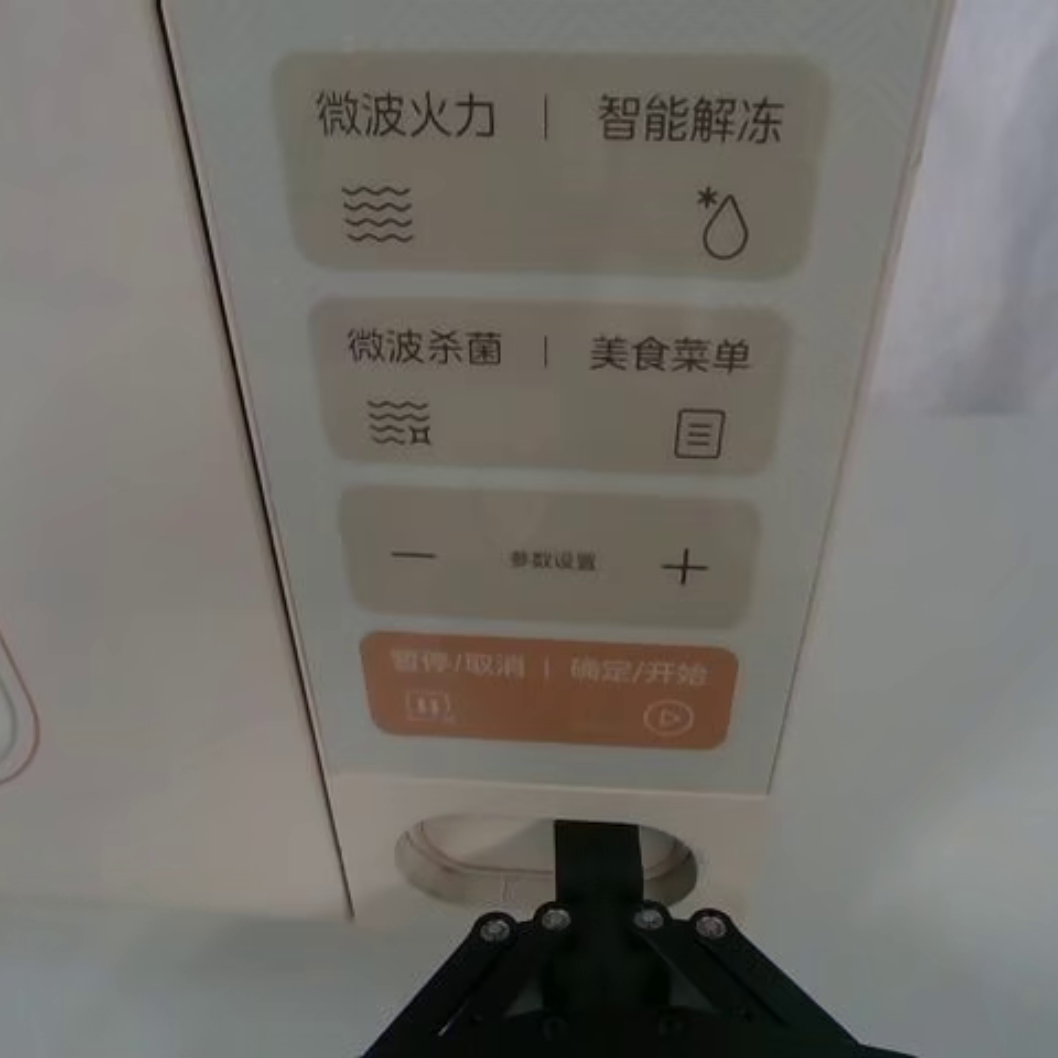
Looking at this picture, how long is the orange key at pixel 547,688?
58 millimetres
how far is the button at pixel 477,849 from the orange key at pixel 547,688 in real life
50 millimetres
